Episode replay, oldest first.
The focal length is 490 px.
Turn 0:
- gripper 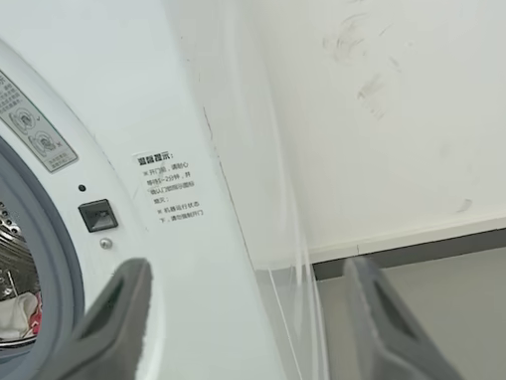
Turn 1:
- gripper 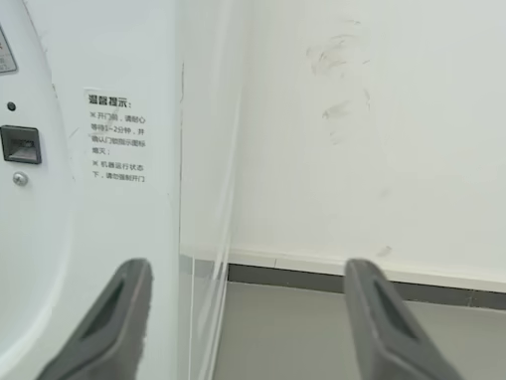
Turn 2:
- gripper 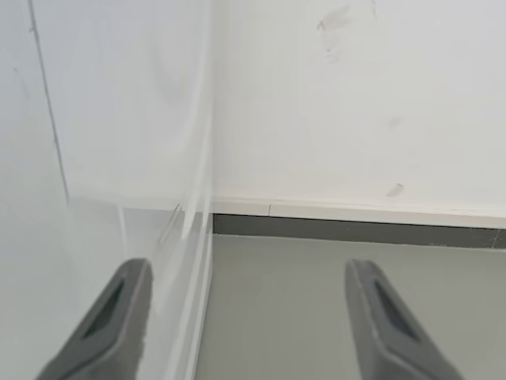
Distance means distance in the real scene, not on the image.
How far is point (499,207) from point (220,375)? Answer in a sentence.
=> Taking depth into account, point (499,207) and point (220,375) are 0.556 metres apart.
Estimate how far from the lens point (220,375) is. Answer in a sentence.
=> The camera sees point (220,375) at a depth of 0.629 metres.
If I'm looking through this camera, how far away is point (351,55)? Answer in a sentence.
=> The depth of point (351,55) is 0.751 metres.
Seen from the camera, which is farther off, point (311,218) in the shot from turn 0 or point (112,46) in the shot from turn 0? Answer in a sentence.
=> From the camera's viewpoint, the farther of point (311,218) in the shot from turn 0 and point (112,46) in the shot from turn 0 is point (311,218) in the shot from turn 0.
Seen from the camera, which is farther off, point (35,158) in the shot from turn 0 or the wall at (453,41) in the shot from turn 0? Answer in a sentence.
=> Of point (35,158) in the shot from turn 0 and the wall at (453,41) in the shot from turn 0, the one sitting further away is the wall at (453,41) in the shot from turn 0.
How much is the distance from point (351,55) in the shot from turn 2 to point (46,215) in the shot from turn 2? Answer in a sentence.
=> The distance separating point (351,55) in the shot from turn 2 and point (46,215) in the shot from turn 2 is roughly 0.652 metres.
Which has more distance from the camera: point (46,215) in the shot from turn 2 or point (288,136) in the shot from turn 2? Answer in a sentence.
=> Of point (288,136) in the shot from turn 2 and point (46,215) in the shot from turn 2, the one sitting further away is point (288,136) in the shot from turn 2.
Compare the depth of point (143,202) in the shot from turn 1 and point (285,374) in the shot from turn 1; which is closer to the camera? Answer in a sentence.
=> Weighing point (143,202) in the shot from turn 1 against point (285,374) in the shot from turn 1 for camera distance, the nearer is point (143,202) in the shot from turn 1.
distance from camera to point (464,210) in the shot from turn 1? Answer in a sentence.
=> Relative to the camera, point (464,210) in the shot from turn 1 sits at a depth of 0.924 metres.
